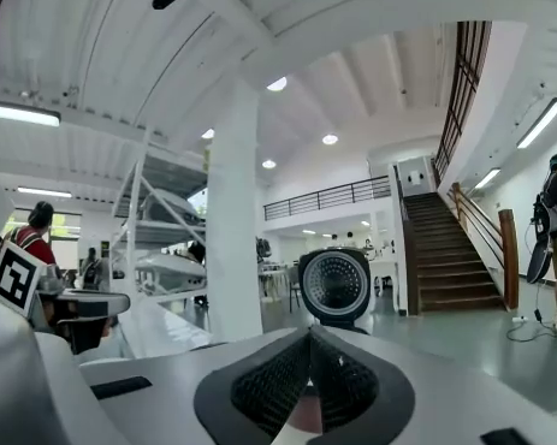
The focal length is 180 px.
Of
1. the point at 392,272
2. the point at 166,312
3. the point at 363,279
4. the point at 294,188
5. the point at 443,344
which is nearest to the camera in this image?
the point at 363,279

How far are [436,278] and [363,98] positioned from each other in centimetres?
522.9

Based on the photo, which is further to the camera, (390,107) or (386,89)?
(390,107)

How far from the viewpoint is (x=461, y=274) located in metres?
1.82

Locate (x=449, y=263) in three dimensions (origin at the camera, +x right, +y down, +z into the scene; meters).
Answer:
(2.768, 0.642, 2.126)

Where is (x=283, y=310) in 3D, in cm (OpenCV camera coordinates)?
(5.2, 158.7, 305.4)

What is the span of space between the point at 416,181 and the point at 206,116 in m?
6.01

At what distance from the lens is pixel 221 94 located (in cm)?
139.1

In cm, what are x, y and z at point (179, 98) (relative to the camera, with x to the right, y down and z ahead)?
(-107.8, -131.3, 168.3)

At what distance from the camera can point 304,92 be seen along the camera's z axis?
4.54 metres

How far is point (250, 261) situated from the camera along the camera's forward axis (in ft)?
3.83

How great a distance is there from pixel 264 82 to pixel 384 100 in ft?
16.98

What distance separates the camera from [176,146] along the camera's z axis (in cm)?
238.4

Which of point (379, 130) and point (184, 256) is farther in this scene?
point (379, 130)

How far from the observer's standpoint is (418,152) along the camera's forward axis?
184.05 inches

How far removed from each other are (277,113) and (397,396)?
20.794 feet

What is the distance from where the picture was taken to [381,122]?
16.846 feet

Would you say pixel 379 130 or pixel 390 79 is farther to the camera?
pixel 379 130

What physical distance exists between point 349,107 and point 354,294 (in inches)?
242.76

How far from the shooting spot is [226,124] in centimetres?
124.3

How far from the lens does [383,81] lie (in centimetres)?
380.1

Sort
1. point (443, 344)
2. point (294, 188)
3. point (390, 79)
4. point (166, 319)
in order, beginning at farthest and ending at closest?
point (294, 188)
point (390, 79)
point (166, 319)
point (443, 344)

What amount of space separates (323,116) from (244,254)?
5832mm
